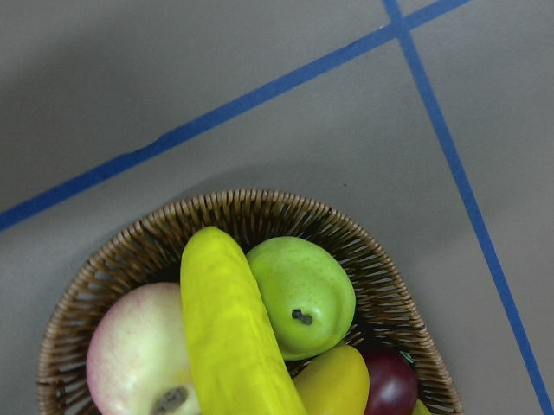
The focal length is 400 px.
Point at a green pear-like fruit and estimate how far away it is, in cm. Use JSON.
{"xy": [306, 290], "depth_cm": 20.4}
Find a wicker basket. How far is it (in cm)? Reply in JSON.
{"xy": [141, 255], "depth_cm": 23.4}
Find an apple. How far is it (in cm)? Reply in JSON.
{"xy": [137, 358], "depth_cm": 18.9}
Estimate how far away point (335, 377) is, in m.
0.21
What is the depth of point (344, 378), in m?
0.21
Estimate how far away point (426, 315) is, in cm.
30.7
